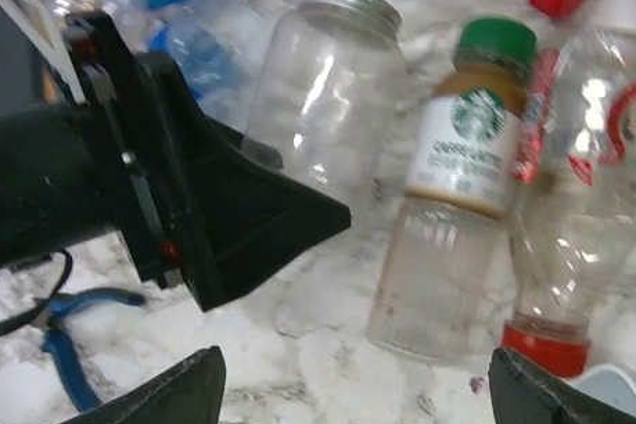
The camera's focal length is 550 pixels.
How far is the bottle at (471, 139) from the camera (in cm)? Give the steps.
True span ≈ 16.9 cm
Edge pixels: (413, 356), (504, 18)
Apparent span = √((504 − 413)² + (356 − 18)²) = 350 px
Distance = focal length × true span ÷ apparent span = 550 × 16.9 ÷ 350 = 26.6 cm
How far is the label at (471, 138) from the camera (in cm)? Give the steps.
True span ≈ 5.5 cm
Edge pixels: (455, 203), (484, 89)
Apparent span = √((484 − 455)² + (203 − 89)²) = 118 px
Distance = focal length × true span ÷ apparent span = 550 × 5.5 ÷ 118 = 25.6 cm
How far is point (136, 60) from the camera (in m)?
0.17
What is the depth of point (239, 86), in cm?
39.9
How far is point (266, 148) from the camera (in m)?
0.29
